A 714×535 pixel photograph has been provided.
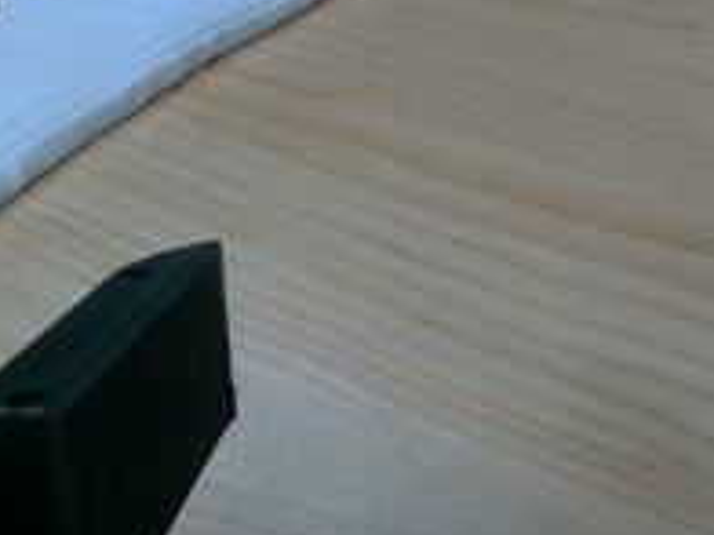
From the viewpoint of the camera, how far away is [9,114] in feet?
0.675

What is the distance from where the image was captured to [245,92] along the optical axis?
0.718ft

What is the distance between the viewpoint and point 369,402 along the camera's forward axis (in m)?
0.147

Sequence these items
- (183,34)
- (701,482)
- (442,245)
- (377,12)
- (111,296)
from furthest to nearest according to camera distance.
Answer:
(377,12)
(183,34)
(442,245)
(701,482)
(111,296)

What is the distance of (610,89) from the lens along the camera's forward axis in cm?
22.0

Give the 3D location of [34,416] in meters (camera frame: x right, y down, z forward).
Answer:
(-0.024, 0.011, 0.065)

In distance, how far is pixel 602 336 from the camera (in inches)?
6.14

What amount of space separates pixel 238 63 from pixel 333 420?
0.406 feet

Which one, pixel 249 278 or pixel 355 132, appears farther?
pixel 355 132

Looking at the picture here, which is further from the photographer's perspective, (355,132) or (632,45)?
(632,45)

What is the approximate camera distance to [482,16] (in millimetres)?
250

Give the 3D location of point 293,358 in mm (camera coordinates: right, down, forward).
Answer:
(-12, 17, 155)

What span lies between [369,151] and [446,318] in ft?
0.191

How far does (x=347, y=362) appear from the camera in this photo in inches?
6.04

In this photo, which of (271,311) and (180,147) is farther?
(180,147)

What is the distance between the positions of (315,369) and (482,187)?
0.065 metres

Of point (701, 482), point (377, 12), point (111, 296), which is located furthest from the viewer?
point (377, 12)

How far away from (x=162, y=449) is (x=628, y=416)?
0.092 metres

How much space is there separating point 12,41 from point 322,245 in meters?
0.118

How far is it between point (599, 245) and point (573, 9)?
116 millimetres

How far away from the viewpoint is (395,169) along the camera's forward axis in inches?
7.66

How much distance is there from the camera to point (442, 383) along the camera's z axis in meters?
0.149

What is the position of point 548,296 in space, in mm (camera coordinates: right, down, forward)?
(40, 6, 164)
